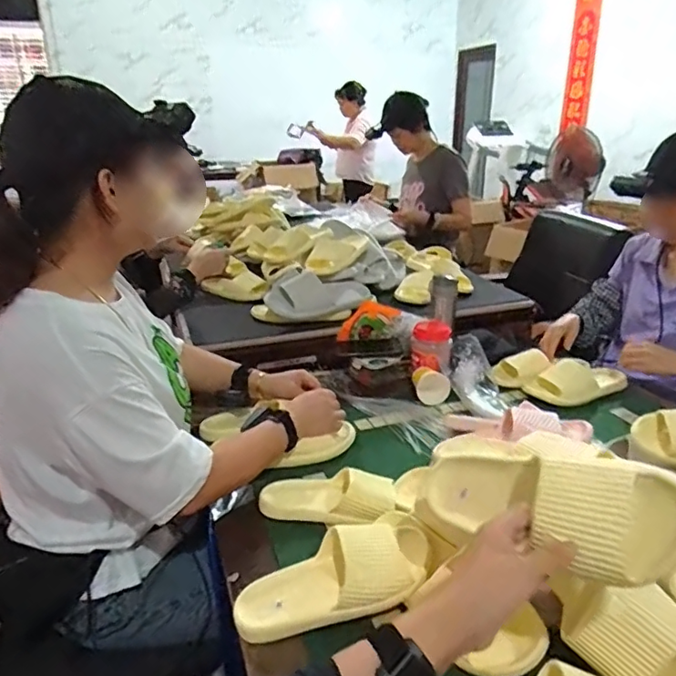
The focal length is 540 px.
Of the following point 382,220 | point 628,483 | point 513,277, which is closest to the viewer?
point 628,483

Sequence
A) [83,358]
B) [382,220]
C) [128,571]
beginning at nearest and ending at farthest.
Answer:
1. [83,358]
2. [128,571]
3. [382,220]

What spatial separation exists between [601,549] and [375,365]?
76.9cm

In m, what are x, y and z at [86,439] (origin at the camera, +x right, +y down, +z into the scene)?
(-0.328, 0.132, 0.706)

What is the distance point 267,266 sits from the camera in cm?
144.3

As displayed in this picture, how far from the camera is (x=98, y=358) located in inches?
27.90

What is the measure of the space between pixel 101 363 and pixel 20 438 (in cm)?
18.5

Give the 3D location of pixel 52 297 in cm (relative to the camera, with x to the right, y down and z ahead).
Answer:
(-37.6, -5.3, 71.3)

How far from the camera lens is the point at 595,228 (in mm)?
1643

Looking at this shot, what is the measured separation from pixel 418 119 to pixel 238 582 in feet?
5.641

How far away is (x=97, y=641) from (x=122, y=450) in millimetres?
341

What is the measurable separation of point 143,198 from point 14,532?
53.9 centimetres

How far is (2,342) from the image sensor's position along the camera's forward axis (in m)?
0.723

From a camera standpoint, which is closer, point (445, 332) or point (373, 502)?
point (373, 502)

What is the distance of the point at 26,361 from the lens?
0.726 metres

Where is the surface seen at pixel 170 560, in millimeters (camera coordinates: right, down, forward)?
(-271, 361, 879)

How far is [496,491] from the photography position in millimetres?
552

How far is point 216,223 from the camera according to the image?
1.870 metres

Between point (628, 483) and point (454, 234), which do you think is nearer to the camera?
point (628, 483)

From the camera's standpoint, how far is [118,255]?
0.792 meters

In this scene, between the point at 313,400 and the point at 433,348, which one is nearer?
the point at 313,400

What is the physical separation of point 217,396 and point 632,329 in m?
0.973

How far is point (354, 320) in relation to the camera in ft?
3.975
